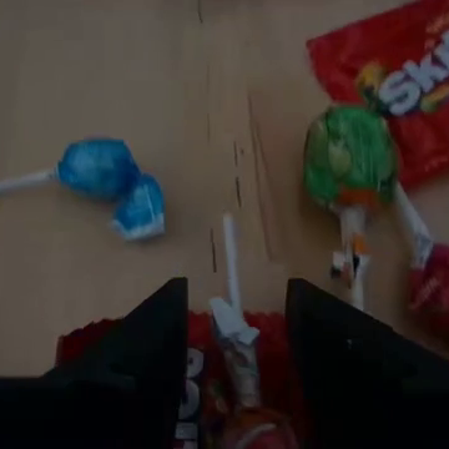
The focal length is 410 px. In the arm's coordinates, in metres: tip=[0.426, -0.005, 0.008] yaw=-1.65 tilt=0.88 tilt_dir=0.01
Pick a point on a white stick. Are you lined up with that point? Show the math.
White stick: pixel (232, 270)
Where the gripper would land if lowered straight down: (244, 307)
Error right in the image: about -0.003 m
Error up in the image: about 0.012 m
Image right, in the arm's axes = (cos(yaw), sin(yaw)) = (cos(-1.65), sin(-1.65)) = (-0.079, -0.997)
Image up, in the arm's axes = (-sin(yaw), cos(yaw)) = (0.997, -0.079)
Move = error right * image right + error up * image up = -0.003 * (-0.079, -0.997) + 0.012 * (0.997, -0.079) = (0.012, 0.002) m
Goal = tip + move = (0.426, -0.005) + (0.012, 0.002) = (0.438, -0.003) m
Length of the move = sqrt(0.012^2 + 0.002^2) = 0.012 m
Lined up (within 0.02 m)? 0.012 < 0.02, so yes
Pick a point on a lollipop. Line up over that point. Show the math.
Lollipop: pixel (240, 418)
Where the gripper would land if lowered straight down: (244, 307)
Error right in the image: about -0.002 m
Error up in the image: about -0.029 m
Image right, in the arm's axes = (cos(yaw), sin(yaw)) = (cos(-1.65), sin(-1.65)) = (-0.079, -0.997)
Image up, in the arm's axes = (-sin(yaw), cos(yaw)) = (0.997, -0.079)
Move = error right * image right + error up * image up = -0.002 * (-0.079, -0.997) + (-0.029) * (0.997, -0.079) = (-0.029, 0.004) m
Goal = tip + move = (0.426, -0.005) + (-0.029, 0.004) = (0.397, -0.001) m
Length of the move = sqrt((-0.029)^2 + 0.004^2) = 0.029 m
Already lined up (within 0.02 m)? 0.029 >= 0.02, so no
